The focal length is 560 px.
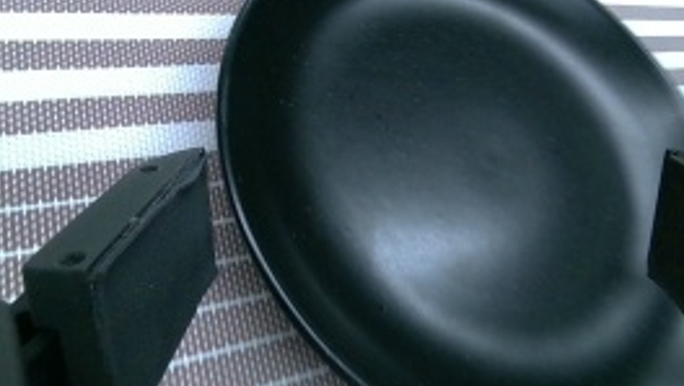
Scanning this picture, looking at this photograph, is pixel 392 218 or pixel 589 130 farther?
pixel 589 130

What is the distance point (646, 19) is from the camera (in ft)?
1.018

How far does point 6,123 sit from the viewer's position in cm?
17.0

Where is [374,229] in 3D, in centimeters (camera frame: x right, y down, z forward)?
(1.2, 1.2, 19.7)

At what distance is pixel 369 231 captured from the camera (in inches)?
7.70

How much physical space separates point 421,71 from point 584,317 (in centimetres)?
11.2

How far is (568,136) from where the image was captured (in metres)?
0.238

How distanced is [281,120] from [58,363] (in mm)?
127

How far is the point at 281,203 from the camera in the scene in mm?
175

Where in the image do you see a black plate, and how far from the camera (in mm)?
(457, 133), 221 mm

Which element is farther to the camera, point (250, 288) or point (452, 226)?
point (452, 226)

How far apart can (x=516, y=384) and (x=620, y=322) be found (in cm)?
5.4

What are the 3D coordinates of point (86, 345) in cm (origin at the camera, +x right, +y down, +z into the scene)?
(-2.9, 1.7, 6.8)

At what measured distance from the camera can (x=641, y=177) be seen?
0.237 metres

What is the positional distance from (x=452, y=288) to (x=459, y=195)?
37mm

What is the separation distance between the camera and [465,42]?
0.237 m

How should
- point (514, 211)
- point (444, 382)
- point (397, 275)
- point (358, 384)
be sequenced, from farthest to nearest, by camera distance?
1. point (514, 211)
2. point (397, 275)
3. point (444, 382)
4. point (358, 384)

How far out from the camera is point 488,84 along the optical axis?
0.766 ft

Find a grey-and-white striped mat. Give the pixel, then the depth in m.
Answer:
(29, 32), 0.184 m
